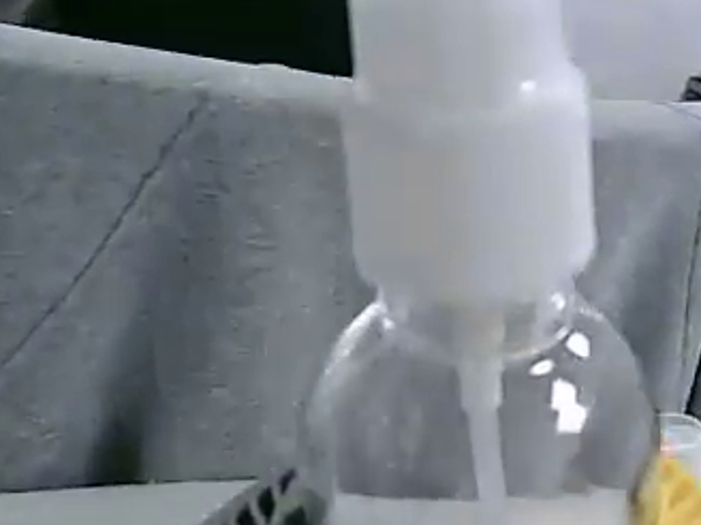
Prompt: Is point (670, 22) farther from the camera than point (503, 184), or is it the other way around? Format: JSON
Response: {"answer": "point (670, 22)"}

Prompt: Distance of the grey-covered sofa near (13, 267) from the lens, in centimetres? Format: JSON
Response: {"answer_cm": 42.8}

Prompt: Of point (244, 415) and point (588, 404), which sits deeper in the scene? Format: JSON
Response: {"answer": "point (244, 415)"}

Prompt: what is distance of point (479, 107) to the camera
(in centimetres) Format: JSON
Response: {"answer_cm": 7.8}

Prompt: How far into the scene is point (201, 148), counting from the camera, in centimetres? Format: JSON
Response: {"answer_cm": 42.3}

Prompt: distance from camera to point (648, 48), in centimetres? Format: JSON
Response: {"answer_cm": 264.7}

